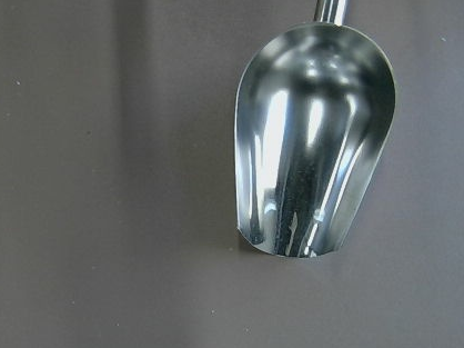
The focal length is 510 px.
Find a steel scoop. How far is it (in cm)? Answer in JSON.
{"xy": [313, 139], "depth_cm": 33.0}
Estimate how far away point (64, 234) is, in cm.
36.9
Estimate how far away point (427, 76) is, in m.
0.350
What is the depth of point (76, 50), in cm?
37.6
